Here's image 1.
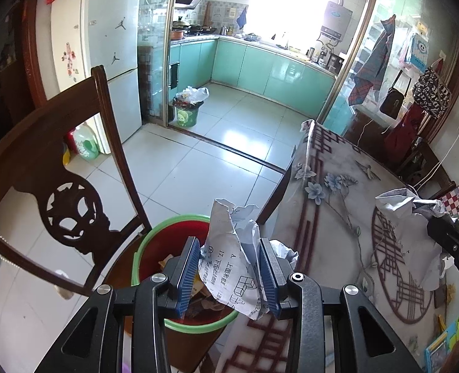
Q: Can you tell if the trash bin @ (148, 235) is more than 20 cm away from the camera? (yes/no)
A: yes
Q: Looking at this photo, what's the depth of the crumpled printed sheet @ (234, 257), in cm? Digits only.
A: 9.7
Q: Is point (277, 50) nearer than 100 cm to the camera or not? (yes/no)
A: no
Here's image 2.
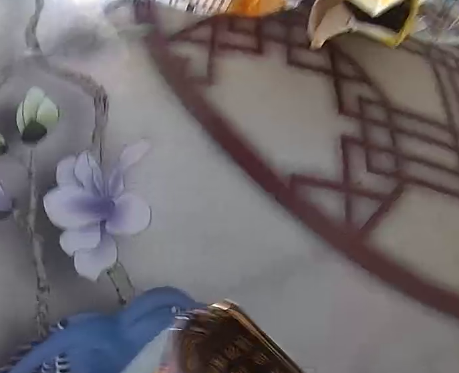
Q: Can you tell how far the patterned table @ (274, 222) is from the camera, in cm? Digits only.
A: 16.3
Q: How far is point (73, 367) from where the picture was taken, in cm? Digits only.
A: 12.3
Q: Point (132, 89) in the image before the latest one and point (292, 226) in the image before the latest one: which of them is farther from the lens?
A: point (132, 89) in the image before the latest one
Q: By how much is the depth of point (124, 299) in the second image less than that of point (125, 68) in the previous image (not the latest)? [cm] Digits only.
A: 89.3
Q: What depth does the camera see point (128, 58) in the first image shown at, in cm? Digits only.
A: 98.9
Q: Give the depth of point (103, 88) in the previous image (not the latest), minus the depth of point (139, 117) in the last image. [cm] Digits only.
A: 10.2
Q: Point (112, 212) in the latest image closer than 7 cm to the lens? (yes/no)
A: no
